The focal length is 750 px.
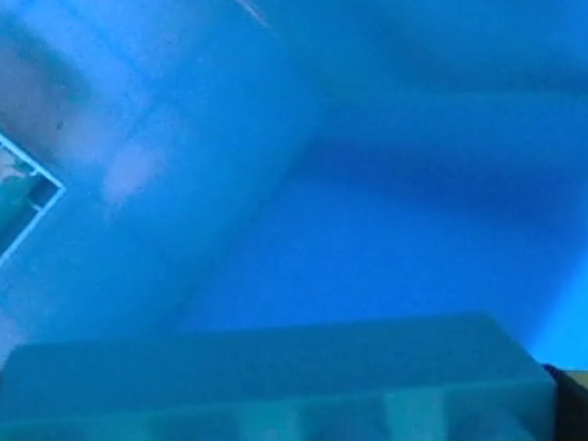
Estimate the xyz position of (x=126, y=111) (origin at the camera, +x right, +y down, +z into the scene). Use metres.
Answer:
(-0.044, -0.028, 0.190)

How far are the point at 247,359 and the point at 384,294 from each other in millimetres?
66

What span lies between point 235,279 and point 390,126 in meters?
0.057

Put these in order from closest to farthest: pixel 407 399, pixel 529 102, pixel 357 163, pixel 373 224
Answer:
pixel 407 399
pixel 529 102
pixel 373 224
pixel 357 163

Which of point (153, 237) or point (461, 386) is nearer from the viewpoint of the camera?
point (461, 386)

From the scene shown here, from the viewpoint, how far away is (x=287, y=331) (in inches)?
3.77

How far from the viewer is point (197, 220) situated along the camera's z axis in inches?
8.04

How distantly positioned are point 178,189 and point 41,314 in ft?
0.155

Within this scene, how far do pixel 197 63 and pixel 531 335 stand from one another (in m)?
0.115

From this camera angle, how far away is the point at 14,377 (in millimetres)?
86

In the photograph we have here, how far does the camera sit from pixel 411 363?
0.089 metres

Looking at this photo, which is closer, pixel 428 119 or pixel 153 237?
pixel 428 119

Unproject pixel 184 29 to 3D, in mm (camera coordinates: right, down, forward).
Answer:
(-29, -51, 193)

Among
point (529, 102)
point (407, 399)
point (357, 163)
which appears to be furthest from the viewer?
point (357, 163)

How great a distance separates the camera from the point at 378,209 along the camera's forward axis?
0.554 ft

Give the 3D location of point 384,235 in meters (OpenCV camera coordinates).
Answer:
(0.019, 0.003, 0.162)

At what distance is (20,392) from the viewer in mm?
83

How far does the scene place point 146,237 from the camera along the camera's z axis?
199mm

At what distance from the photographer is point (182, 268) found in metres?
0.205

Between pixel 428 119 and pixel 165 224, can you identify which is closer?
pixel 428 119

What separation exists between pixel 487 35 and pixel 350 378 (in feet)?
0.269

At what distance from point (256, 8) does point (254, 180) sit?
0.048 m

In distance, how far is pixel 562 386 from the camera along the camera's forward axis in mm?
88
